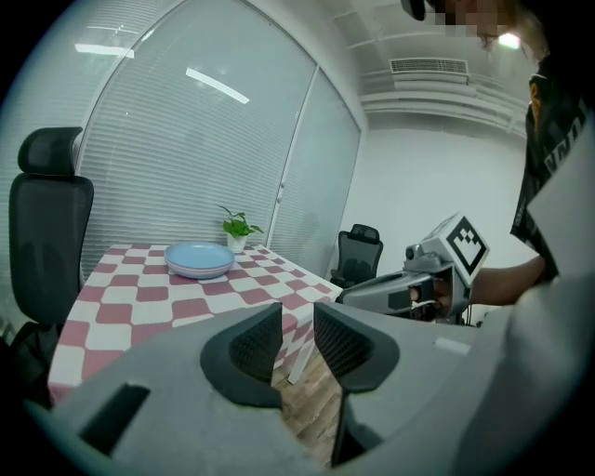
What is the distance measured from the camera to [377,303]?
0.128m

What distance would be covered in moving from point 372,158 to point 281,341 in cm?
222.8

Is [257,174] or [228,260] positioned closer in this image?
[228,260]

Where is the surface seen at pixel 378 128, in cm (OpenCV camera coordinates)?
(122.6, -162.7, 164.9)

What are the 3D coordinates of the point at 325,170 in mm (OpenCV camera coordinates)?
(268, -630, 1270)

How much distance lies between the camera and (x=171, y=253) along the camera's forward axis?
395mm

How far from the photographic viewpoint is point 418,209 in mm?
1373

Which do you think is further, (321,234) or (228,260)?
(321,234)

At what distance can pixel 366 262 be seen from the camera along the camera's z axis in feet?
4.626

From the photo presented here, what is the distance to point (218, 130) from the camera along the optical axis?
55.2cm

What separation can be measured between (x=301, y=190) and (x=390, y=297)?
1.075 meters

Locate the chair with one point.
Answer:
[46, 232]

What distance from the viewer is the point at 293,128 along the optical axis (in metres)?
0.863

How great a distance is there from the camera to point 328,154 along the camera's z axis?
1238 mm

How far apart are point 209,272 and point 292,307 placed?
0.267m

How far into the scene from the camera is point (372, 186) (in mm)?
1665

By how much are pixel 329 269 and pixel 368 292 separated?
1.820 m

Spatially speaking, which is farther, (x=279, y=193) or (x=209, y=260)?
(x=279, y=193)
